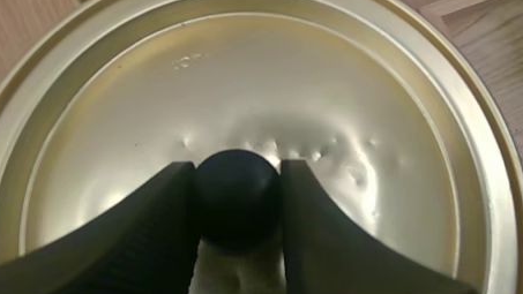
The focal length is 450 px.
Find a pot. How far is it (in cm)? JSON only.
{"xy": [278, 58], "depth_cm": 15.1}
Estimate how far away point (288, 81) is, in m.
0.147
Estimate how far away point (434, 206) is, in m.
0.135
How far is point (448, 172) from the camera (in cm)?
13.9
